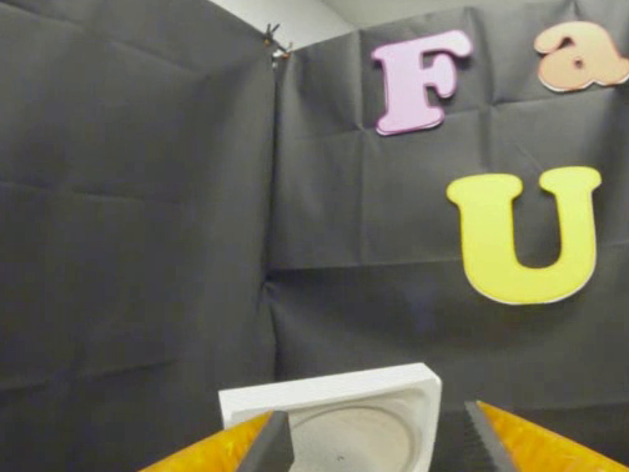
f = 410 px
Q: Going by depth from the camera, is pixel (x=211, y=134) the nearer one relative to pixel (x=46, y=184)?
A. No B. Yes
A: A
Q: How much distance lies between pixel (x=82, y=189) and pixel (x=528, y=30), point to point?
A. 120 centimetres B. 220 centimetres C. 403 centimetres
A: A
Q: Work out how far pixel (x=192, y=164) is from the camera's viewpoint.
A. 230 centimetres B. 152 centimetres C. 100 centimetres D. 347 centimetres
A: C
Q: Say whether pixel (x=528, y=30) sits closer to the lens than pixel (x=134, y=436) does.
A. No B. Yes
A: A
